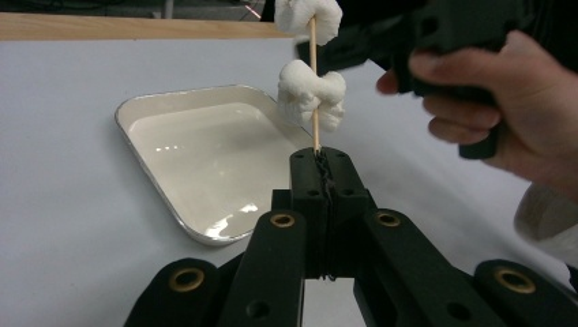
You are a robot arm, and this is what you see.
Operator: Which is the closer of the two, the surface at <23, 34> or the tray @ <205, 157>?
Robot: the tray @ <205, 157>
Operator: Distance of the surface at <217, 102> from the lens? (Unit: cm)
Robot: 30 centimetres
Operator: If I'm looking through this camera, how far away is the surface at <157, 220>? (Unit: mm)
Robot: 194 millimetres
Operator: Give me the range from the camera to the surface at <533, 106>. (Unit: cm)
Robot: 17 centimetres
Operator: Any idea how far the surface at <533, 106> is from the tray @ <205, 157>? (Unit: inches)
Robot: 9 inches
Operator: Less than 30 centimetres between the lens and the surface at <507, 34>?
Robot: yes
